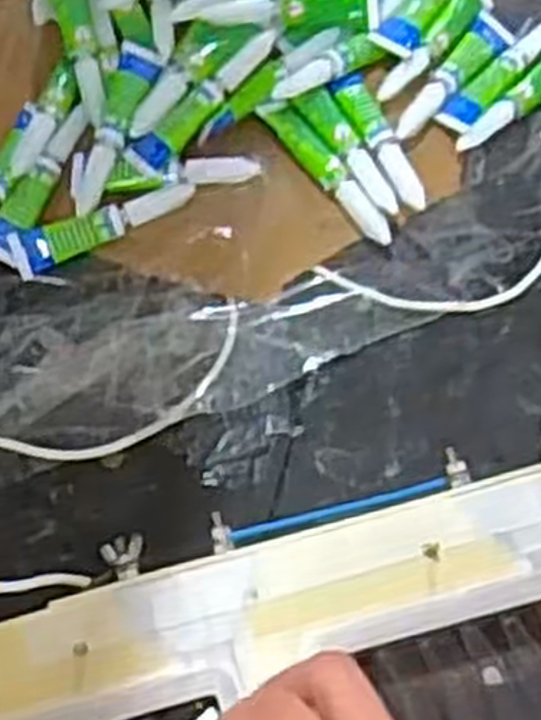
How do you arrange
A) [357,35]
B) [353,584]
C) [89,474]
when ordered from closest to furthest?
[353,584], [89,474], [357,35]

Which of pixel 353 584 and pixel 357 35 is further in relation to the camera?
pixel 357 35

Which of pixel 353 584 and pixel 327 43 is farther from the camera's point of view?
pixel 327 43

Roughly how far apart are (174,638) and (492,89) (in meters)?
0.284

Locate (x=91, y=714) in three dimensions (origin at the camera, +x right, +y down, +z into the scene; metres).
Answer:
(-0.065, 0.129, 0.408)

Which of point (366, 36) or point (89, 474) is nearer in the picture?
point (89, 474)

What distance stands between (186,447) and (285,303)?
0.077 meters

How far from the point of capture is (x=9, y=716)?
404 mm

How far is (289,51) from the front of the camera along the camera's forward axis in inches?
20.50

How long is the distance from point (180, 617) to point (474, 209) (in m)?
0.229

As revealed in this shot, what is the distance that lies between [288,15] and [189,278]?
0.124m

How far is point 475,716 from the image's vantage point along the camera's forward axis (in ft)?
1.403

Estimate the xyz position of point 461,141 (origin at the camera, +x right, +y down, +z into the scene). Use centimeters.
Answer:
(8.5, -9.8, 52.3)

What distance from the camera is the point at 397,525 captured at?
1.442 ft

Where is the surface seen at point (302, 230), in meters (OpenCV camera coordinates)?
(0.014, -0.057, 0.507)

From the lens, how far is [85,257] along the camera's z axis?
1.625ft

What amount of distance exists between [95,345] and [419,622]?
0.578ft

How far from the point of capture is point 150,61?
1.664 ft

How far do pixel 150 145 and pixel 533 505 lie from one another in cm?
21.9

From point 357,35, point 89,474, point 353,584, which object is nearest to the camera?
point 353,584

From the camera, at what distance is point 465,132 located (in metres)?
0.522

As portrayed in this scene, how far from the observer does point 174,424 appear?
47.9 centimetres

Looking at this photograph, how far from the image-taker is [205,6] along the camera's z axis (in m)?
0.511
